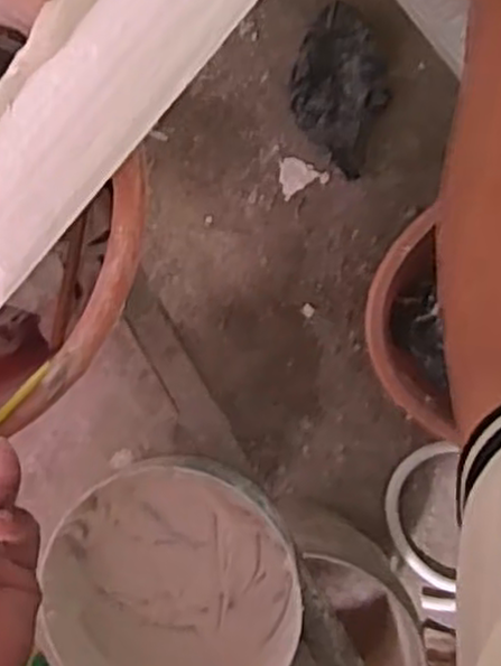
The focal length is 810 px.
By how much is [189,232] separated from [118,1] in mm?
1030

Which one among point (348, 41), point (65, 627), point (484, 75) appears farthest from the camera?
point (348, 41)

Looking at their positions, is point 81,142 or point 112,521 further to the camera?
point 112,521

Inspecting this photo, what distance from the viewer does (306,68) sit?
1330 millimetres

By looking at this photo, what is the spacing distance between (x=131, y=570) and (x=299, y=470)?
817 mm

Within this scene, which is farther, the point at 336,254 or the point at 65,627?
the point at 336,254

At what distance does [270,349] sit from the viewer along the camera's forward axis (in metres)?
1.400

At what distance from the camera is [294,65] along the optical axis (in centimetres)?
133.5

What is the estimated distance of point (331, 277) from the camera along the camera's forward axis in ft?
4.547

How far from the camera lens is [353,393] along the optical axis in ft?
4.545

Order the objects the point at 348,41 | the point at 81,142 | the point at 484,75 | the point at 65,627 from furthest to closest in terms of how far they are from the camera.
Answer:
the point at 348,41 → the point at 65,627 → the point at 484,75 → the point at 81,142

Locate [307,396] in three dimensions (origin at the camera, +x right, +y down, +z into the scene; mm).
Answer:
(96, 109, 1401)

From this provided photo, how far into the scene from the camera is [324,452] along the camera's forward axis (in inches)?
54.86

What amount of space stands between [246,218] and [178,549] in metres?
0.865

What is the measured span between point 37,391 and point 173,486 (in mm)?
219

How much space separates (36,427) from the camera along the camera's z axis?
600 mm

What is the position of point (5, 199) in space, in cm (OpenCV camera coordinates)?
(-11.8, -6.4, 37.5)

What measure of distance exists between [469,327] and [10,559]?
0.246 meters

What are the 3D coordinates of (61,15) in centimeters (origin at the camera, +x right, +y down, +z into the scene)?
(-8.8, -14.8, 36.4)

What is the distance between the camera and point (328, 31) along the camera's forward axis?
1.314 m

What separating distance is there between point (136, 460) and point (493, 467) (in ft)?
1.108

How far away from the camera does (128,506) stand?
59.7cm

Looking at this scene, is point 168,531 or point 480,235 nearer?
point 480,235
